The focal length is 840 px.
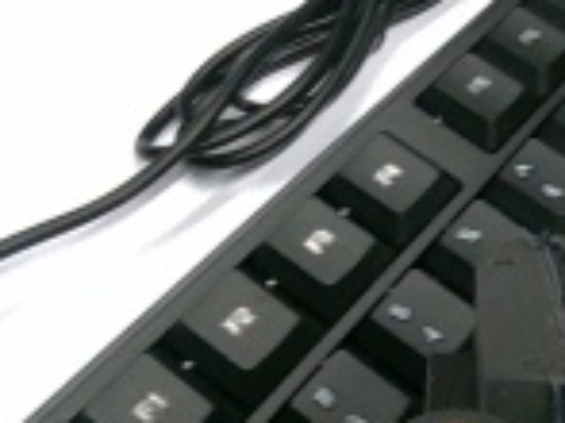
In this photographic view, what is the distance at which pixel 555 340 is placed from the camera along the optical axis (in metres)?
0.081

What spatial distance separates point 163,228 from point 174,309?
0.035 meters

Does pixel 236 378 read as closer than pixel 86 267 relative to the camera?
Yes

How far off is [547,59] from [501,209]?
3.8 cm

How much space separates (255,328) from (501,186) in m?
0.052

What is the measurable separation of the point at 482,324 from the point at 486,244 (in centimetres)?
5.7

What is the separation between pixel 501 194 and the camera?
0.150 meters

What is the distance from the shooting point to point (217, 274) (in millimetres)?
144

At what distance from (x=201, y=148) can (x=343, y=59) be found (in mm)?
37

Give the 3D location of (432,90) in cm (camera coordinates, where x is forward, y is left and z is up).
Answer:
(16.4, -3.0, 2.4)

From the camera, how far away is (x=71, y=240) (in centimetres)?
17.1

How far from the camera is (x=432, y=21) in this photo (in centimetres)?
20.5

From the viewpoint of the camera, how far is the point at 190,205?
0.573ft

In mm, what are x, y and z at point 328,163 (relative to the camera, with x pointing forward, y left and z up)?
(157, -9, 9)

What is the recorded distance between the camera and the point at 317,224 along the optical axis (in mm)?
144

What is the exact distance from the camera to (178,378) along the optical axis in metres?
0.130

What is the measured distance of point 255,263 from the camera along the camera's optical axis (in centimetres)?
14.5

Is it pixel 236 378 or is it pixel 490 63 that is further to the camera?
pixel 490 63

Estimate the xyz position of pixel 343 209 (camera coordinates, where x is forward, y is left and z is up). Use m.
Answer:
(0.152, -0.012, 0.000)

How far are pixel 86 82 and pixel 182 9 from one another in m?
0.030
